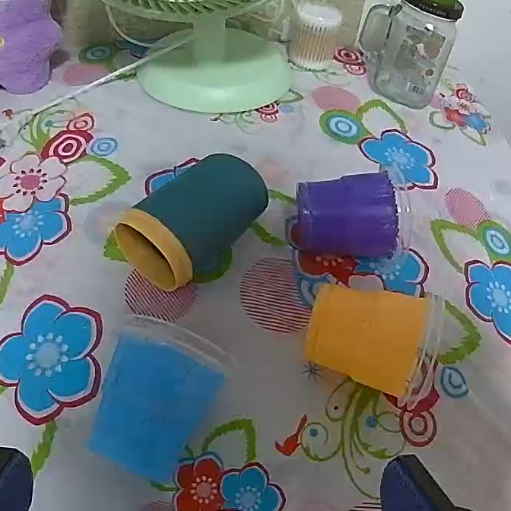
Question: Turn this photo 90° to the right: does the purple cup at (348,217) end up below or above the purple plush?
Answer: below

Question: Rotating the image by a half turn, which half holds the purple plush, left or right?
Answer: right

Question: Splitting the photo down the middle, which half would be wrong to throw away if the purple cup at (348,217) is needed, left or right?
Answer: right

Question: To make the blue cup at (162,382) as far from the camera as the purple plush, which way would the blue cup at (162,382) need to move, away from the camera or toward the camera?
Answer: away from the camera

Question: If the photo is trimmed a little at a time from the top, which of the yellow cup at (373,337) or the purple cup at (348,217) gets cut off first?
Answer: the purple cup

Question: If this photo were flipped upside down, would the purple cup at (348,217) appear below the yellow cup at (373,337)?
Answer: yes

